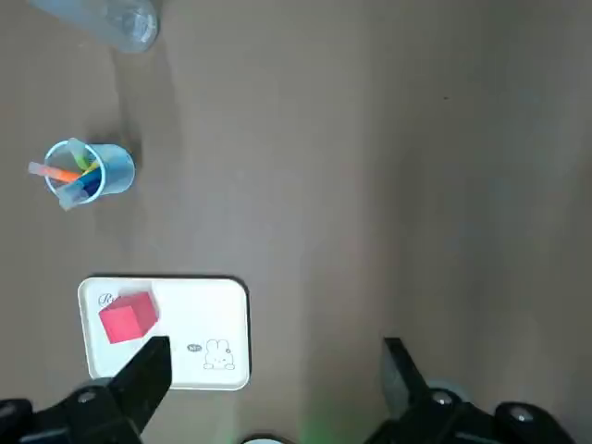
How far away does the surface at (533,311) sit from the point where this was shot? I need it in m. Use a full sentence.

The camera depth at the surface at (533,311) is 0.624 metres.

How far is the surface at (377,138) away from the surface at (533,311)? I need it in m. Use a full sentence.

The surface at (377,138) and the surface at (533,311) are 0.409 metres apart.

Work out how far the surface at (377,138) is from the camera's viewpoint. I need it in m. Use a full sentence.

The picture puts the surface at (377,138) at a depth of 0.574 metres.

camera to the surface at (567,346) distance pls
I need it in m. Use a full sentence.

The surface at (567,346) sits 0.635 metres from the camera.

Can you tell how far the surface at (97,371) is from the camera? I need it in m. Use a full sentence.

From the viewpoint of this photo, the surface at (97,371) is 0.683 metres away.

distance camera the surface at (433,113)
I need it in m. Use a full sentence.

The range from the camera to the surface at (433,113) is 0.562 metres.

